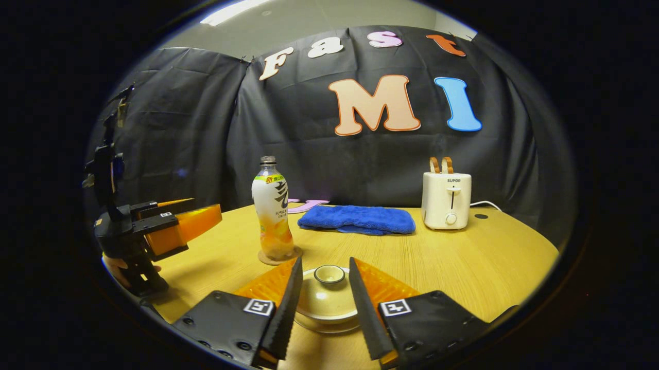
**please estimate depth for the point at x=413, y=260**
Looks like 9.7 inches.

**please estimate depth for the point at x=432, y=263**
Looks like 8.8 inches.

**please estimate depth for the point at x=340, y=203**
Looks like 29.8 inches.

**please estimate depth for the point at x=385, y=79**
Looks like 22.5 inches.

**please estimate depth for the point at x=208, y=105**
Looks like 30.4 inches.

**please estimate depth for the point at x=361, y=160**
Looks like 26.7 inches.

